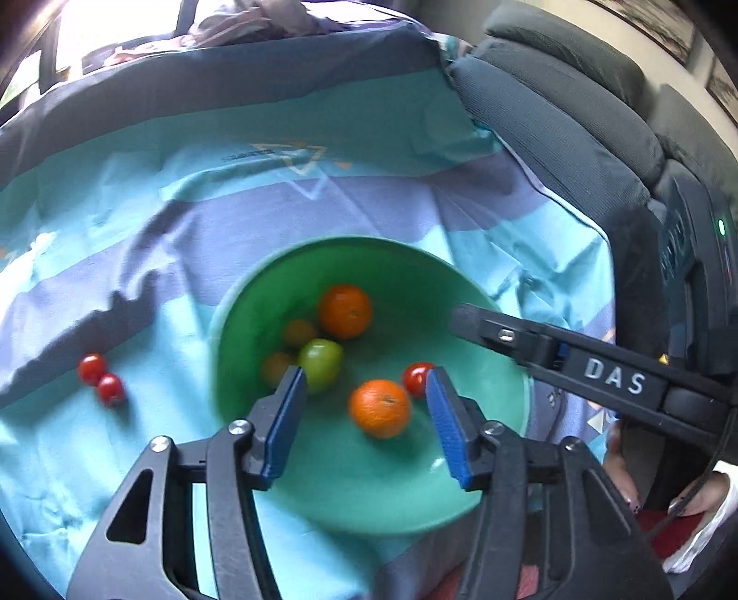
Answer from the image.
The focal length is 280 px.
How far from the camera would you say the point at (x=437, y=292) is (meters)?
approx. 0.232 m
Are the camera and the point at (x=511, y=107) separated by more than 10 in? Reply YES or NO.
YES
